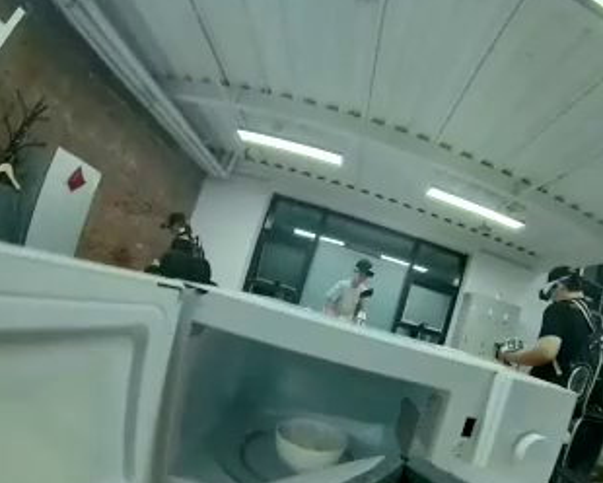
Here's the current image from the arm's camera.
Length of the straight line joining the surface at (195, 147) and the surface at (168, 341)? Answer in metres.
4.29 m.
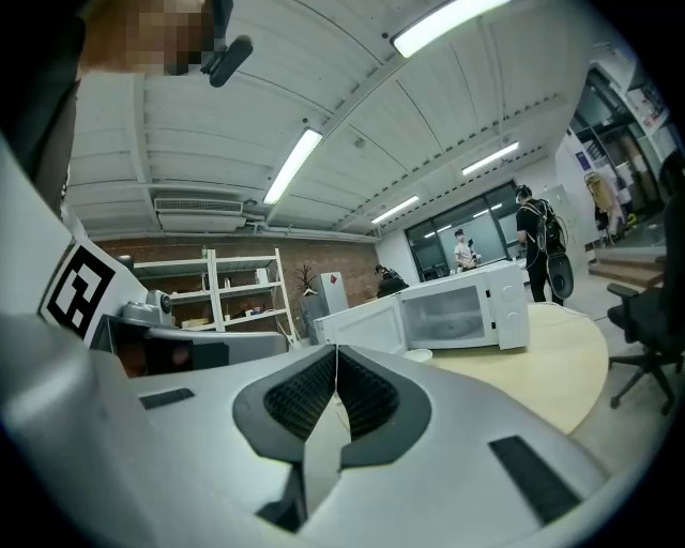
Length of the straight line joining the surface at (483, 328) and the surface at (378, 217)? Answer in metres.
3.48 m.
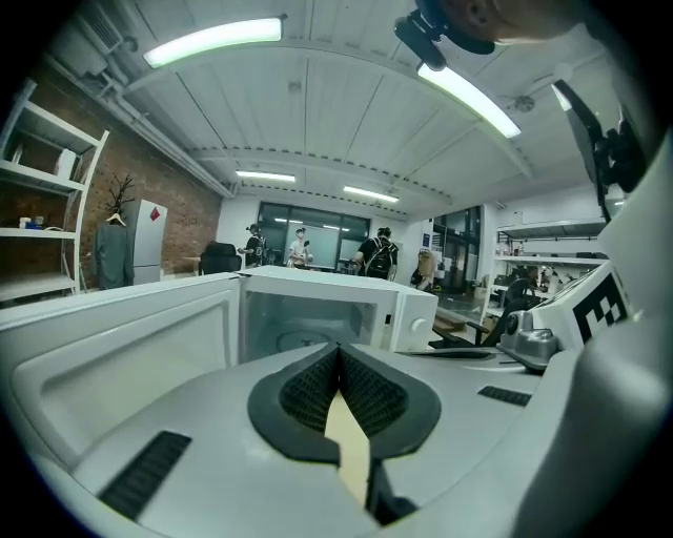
Length of the straight line joining the surface at (375, 164) and the surface at (445, 288)? Answer in metres.
4.18 m.
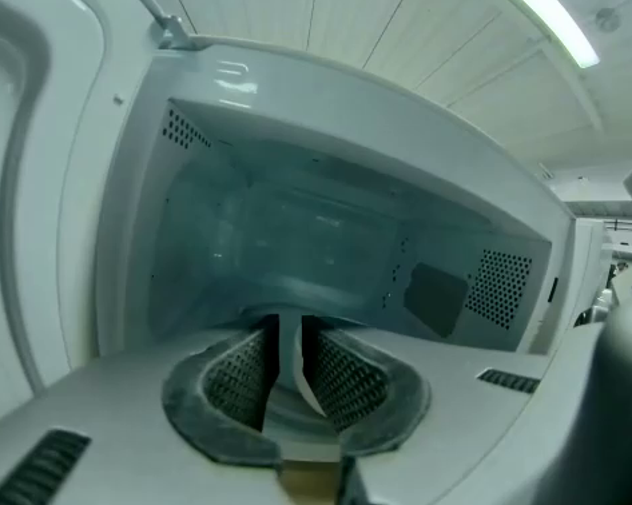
Length of the straight line joining the surface at (142, 75) and the surface at (165, 177)? Answer in metres.
0.05 m.
